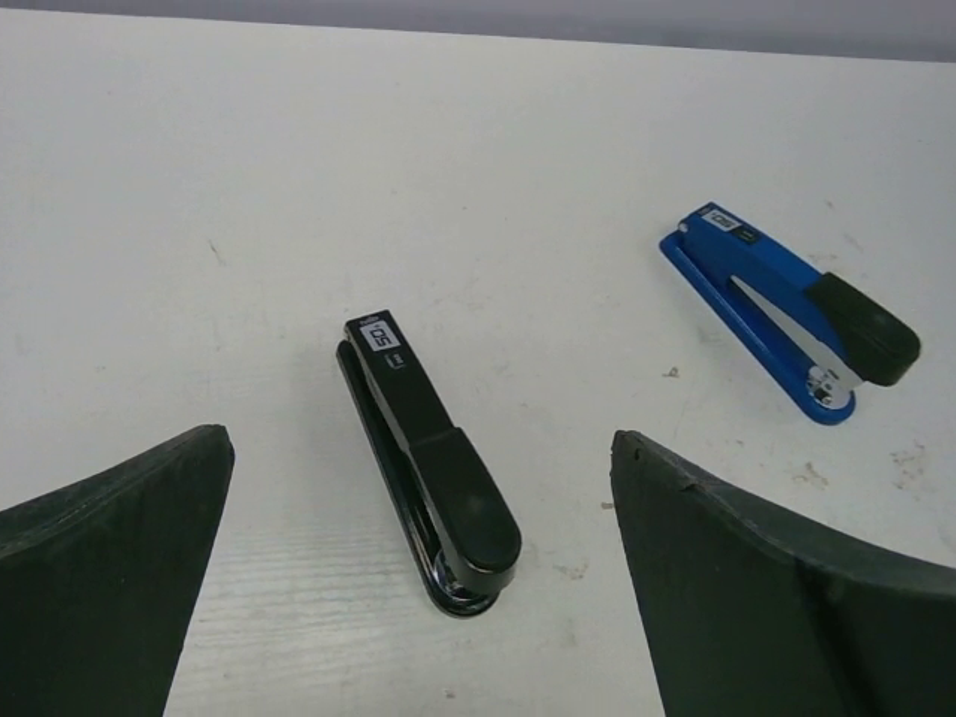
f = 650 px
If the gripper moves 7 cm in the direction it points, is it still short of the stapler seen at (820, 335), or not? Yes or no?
Yes.
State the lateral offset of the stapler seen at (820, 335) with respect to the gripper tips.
21.4 cm to the right.
